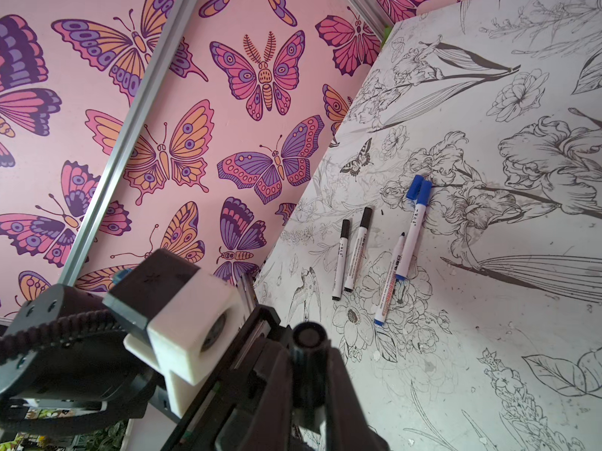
Give me the range from the camera to the point at x=480, y=207.
Somewhere near 299 mm.

How far off is the black pen cap seen at x=308, y=342 from whoever took this picture?
Around 84 mm.

Checking: how far is the loose blue cap seen at x=414, y=187 from my camera right now?
I'd estimate 371 mm.

What's the camera's distance to the uncapped pen seen at x=390, y=279?
Approximately 350 mm.

depth of the blue-capped pen seen at x=414, y=230
The camera is 347 mm from the blue-capped pen seen at x=414, y=230.

